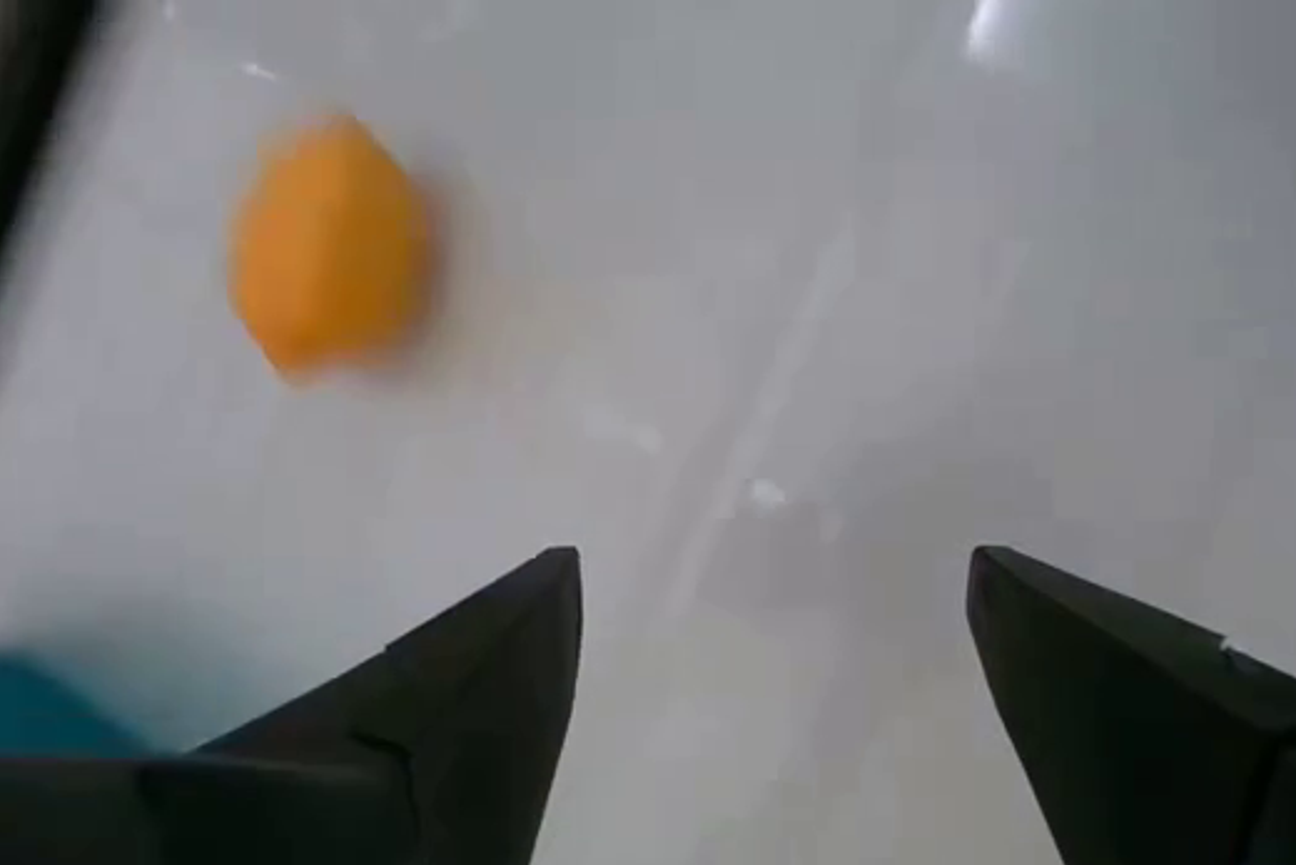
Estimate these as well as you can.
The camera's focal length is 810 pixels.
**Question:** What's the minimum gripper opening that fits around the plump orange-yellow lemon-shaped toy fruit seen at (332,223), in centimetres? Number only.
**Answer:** 5.8

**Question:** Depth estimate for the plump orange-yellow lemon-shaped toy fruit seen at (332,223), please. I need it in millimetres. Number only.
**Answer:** 222

